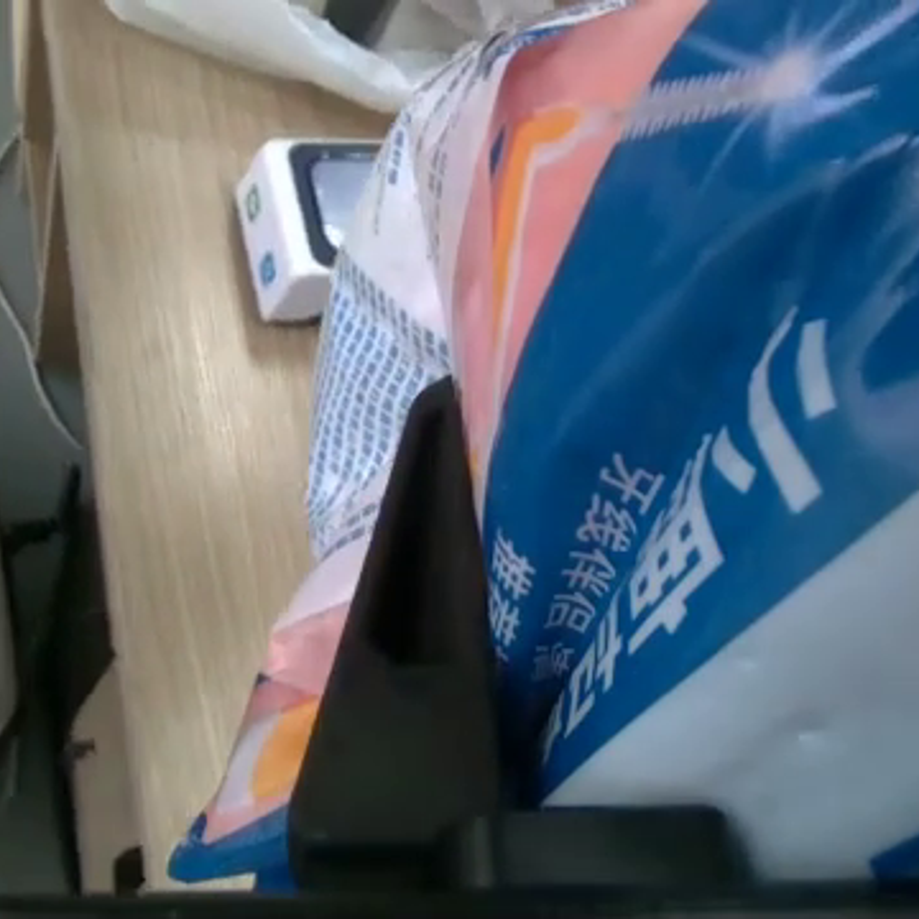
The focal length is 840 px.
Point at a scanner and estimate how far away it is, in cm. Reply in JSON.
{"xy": [284, 228], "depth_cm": 46.3}
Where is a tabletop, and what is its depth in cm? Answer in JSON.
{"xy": [126, 511], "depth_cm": 42.0}
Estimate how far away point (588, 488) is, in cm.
6.9
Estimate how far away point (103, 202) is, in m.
0.478
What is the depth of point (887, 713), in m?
0.054
